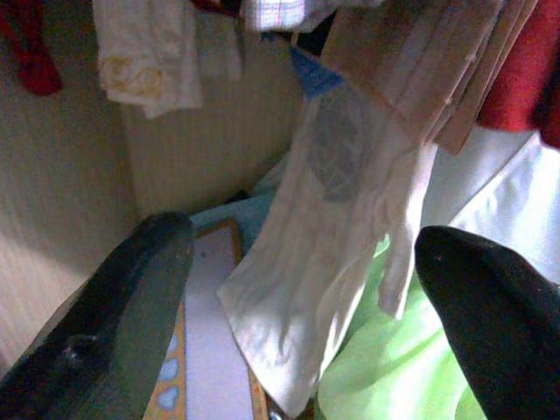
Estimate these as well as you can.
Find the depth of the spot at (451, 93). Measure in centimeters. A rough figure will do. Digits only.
14
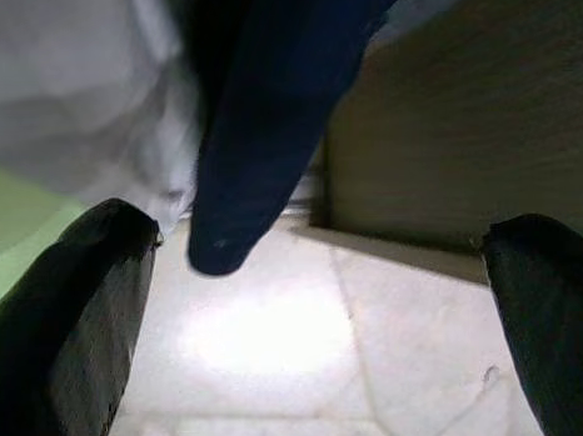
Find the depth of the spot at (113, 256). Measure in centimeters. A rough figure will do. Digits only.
8
